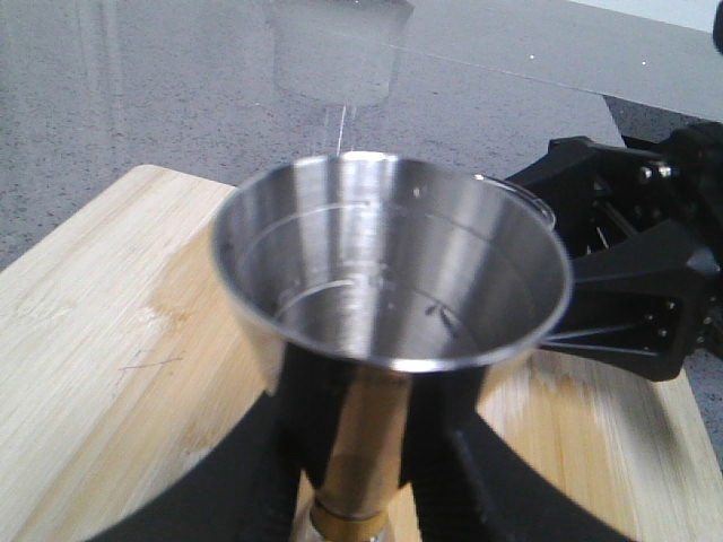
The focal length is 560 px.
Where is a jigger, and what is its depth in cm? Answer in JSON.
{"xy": [385, 276], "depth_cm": 9.9}
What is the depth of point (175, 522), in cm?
6.3
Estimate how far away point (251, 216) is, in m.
0.08
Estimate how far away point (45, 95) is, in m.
0.38
